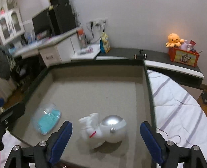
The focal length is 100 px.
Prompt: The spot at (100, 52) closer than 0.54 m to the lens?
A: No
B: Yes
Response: A

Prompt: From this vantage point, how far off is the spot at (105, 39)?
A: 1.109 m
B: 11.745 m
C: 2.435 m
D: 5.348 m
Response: A

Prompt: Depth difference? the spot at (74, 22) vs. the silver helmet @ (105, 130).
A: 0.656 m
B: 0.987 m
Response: B

